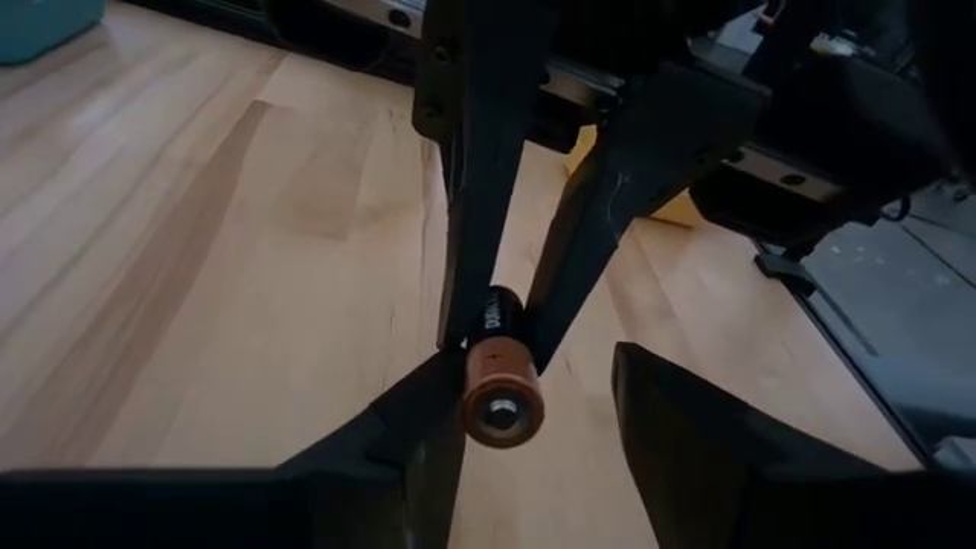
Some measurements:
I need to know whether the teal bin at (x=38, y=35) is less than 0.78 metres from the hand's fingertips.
yes

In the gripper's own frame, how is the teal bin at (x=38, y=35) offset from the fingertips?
left by 0.314 metres, up by 0.096 metres and forward by 0.267 metres

